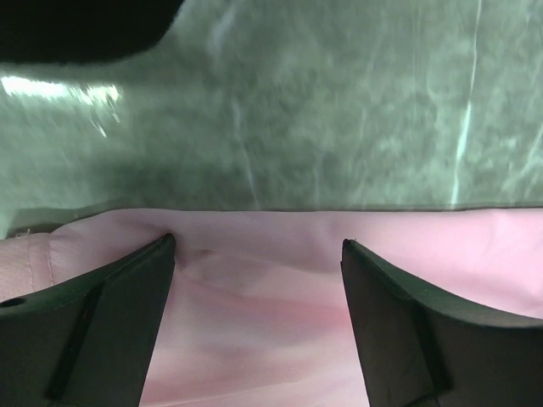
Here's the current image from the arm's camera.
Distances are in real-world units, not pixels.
<question>Now find how far pixel x=405, y=307 is from pixel x=265, y=105. Answer in a sentence.</question>
<answer>They're about 4.1 inches apart.</answer>
<question>Pixel x=52, y=82 — depth? Answer in a sentence.</question>
<answer>That's 4.8 inches.</answer>
<question>Would pixel x=437, y=17 be more than 16 inches from the camera in this shot? Answer yes or no.</question>
<answer>No.</answer>
<question>For this image, is the camera closer to pixel x=265, y=105 or not, when compared with pixel x=267, y=292? Answer yes or no.</question>
<answer>Yes.</answer>
<question>How far is pixel x=267, y=292 to pixel x=52, y=82? Tell me briefly.</question>
<answer>Just about 5.3 inches.</answer>
<question>I want to know how far pixel x=177, y=378 is from the camera. Answer in a sentence.</question>
<answer>It's roughly 6.8 inches from the lens.</answer>
<question>At what distance from the camera does pixel x=386, y=93 appear? Tell me briefly.</question>
<answer>Estimated at 6.5 inches.</answer>
